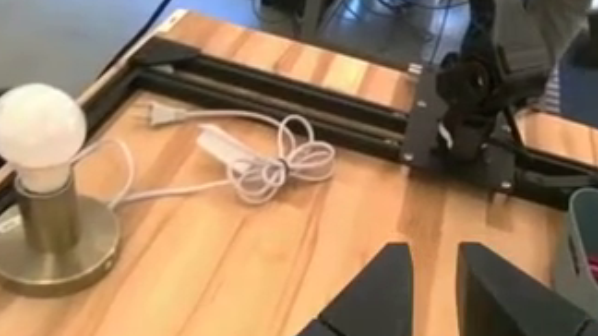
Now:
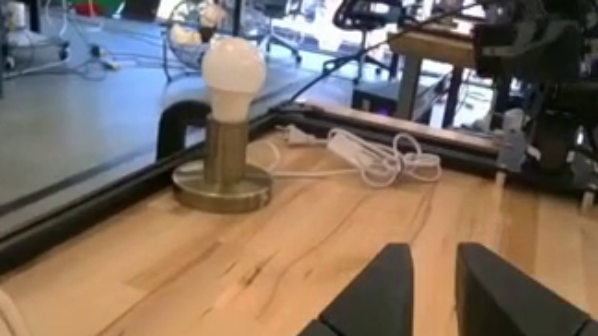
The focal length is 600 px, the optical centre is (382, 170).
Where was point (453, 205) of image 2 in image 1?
[344, 228]
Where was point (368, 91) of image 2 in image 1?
out of view
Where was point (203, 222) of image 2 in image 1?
[30, 317]
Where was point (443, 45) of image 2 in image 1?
out of view
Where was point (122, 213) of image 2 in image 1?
out of view
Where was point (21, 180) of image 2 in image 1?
out of view
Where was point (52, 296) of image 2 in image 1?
out of view
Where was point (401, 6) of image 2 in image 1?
out of view
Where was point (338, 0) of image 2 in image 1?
out of view
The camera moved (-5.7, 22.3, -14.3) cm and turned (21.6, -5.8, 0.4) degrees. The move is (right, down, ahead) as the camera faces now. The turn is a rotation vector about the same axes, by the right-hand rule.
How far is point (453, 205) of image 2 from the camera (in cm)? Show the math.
Match in image 1: (344, 228)
Lens distortion: small
With the camera's turn undone = (344, 228) rotated by (-21.6, 5.8, -0.4) degrees = (406, 477)
Parallax in y = 477 - 205 = 272 px
Pixels from centre = 477 - 170 = 307 px
Depth = (focal length · move down - pixels from centre · move ahead) / parallax = (600 · 22.3 - 307 · (-14.3)) / 272 = (13380 - (-4390.1)) / 272 = 17770.1 / 272 = 65.3 cm
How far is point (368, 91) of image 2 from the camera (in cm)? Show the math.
Match in image 1: out of view, so can't triangulate
Estimated depth ≈ 286.0 cm
